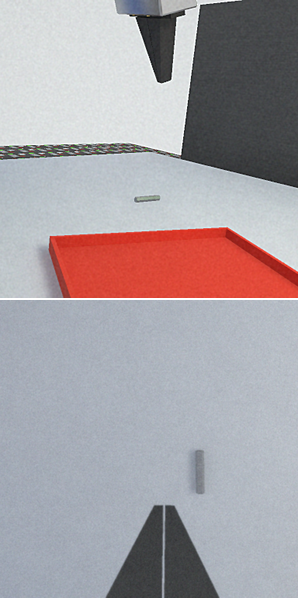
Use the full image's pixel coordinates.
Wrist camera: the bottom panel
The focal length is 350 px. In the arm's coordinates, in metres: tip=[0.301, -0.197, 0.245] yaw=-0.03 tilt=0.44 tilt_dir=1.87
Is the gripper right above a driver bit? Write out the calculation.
Driver bit: pixel (200, 472)
Going straight down, the gripper lands at: (191, 458)
Error right in the image ≈ 0.009 m
Error up in the image ≈ -0.011 m
Image right, in the arm's axes = (cos(yaw), sin(yaw)) = (cos(-0.03), sin(-0.03)) = (1.000, -0.030)
Image up, in the arm's axes = (-sin(yaw), cos(yaw)) = (0.030, 1.000)
Move = error right × image right + error up × image up = 0.009 × (1.000, -0.030) + (-0.011) × (0.030, 1.000) = (0.009, -0.011) m
Target = tip + move = (0.301, -0.197) + (0.009, -0.011) = (0.310, -0.208) m
Distance to move = √(0.009² + (-0.011)²) = 0.014 m
Lined up (within 0.02 m)? 0.014 < 0.02, so yes
